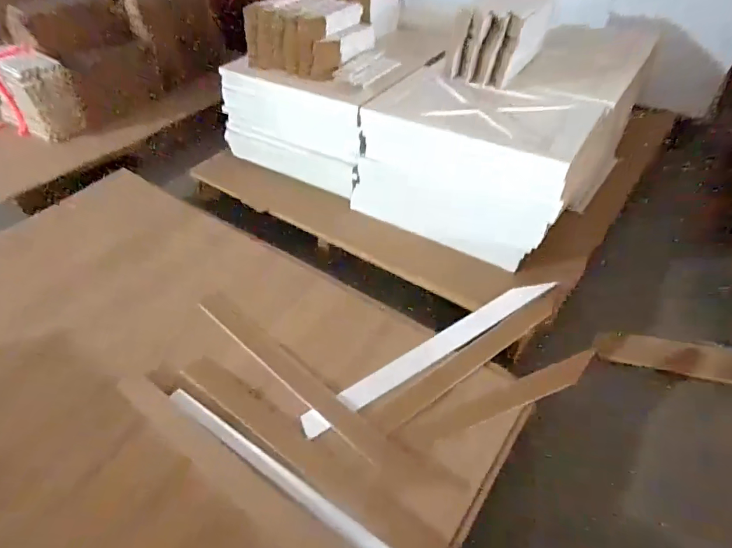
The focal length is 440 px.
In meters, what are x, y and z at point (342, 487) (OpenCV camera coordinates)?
(-0.035, 0.323, 0.662)

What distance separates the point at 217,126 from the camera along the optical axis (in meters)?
1.32

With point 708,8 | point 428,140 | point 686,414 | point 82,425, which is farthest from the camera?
point 708,8

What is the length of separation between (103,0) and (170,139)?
14.52 inches

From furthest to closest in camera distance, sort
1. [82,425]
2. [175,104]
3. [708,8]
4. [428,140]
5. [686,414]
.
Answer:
1. [708,8]
2. [175,104]
3. [428,140]
4. [82,425]
5. [686,414]

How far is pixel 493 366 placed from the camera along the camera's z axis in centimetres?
72.9

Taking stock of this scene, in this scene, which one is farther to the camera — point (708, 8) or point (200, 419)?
point (708, 8)

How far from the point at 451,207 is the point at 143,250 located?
694 millimetres

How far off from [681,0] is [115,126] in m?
1.88

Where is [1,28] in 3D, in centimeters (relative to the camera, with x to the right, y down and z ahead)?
(-101.0, -68.0, 118.4)

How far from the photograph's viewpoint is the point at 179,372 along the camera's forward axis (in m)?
0.81

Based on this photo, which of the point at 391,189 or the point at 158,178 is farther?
the point at 158,178

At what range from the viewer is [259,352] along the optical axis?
888 millimetres

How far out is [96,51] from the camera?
1188 millimetres

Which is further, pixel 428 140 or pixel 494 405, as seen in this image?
pixel 428 140

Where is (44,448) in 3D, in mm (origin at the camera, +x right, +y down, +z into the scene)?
(-462, 252, 612)

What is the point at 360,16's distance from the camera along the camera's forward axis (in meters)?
1.06

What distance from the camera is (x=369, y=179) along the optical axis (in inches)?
41.04

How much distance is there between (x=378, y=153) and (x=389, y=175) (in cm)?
5.7

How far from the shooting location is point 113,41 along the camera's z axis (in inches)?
45.72

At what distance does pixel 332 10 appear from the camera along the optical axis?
1021 millimetres

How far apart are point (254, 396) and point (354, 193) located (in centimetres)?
54.9

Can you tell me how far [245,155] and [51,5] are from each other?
565 mm
